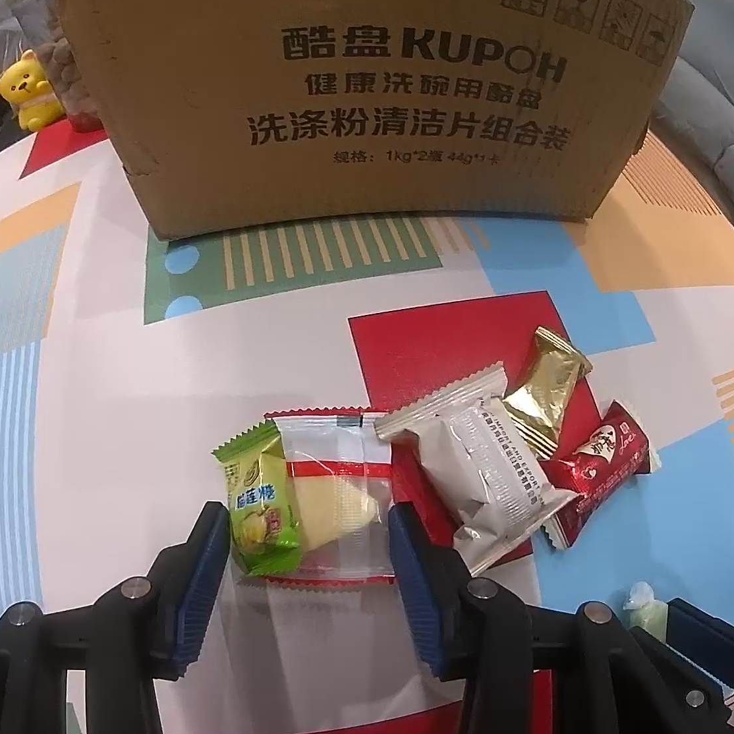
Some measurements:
Say the cardboard box at [252, 90] is blown rightward. Does it drift toward the edge or the middle of the image? -> The middle
Which side of the white packet at [486, 474], left or right from the camera's view, can a gripper come in from sideways with no risk of bumping the green packet at [263, 518]? -> Right
Counting sideways only, which of the green packet at [263, 518] or the white packet at [486, 474] sits farther from the right side of the frame? -> The green packet
If air were blown at the cardboard box at [252, 90] from the outside inward toward the photo's middle, which way would the cardboard box at [252, 90] be pushed, left or right? -> Right
